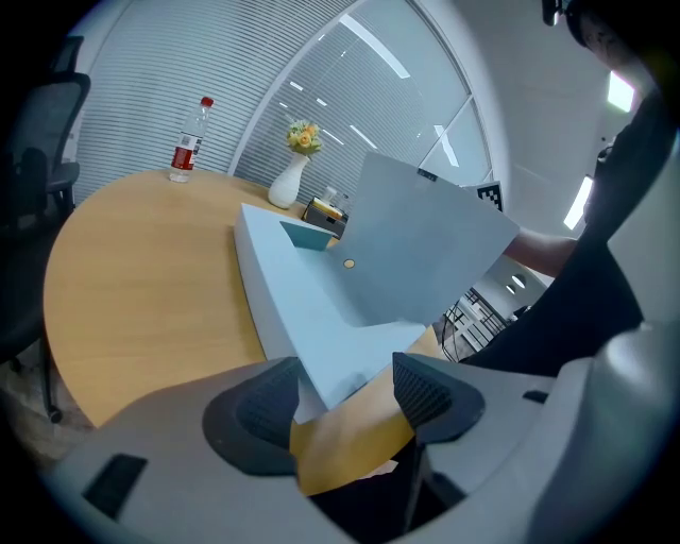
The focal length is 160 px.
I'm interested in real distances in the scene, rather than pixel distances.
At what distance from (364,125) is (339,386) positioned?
45.91 inches

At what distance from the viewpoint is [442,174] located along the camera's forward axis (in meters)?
1.214

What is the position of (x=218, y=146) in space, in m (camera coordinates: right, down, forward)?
(-0.602, -0.625, 0.541)

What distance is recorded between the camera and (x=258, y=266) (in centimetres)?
15.4

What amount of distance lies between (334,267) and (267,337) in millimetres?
281

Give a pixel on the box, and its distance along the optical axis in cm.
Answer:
[309,309], 14.3 cm

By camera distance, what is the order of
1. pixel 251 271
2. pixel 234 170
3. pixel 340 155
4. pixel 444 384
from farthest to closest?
pixel 340 155 > pixel 234 170 > pixel 251 271 > pixel 444 384

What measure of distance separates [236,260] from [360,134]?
1.026 meters

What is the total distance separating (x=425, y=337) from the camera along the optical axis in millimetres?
366

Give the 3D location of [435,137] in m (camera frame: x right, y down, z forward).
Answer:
(0.740, -1.078, 0.929)

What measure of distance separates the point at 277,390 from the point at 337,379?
0.050 metres

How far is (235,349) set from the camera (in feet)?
0.415

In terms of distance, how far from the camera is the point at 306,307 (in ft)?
0.470

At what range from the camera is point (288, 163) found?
75.4 centimetres

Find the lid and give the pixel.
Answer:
(425, 250)

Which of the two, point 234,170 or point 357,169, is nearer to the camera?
point 234,170

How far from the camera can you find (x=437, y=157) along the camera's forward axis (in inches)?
42.02

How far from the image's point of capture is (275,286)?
14.3 centimetres

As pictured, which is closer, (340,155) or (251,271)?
(251,271)
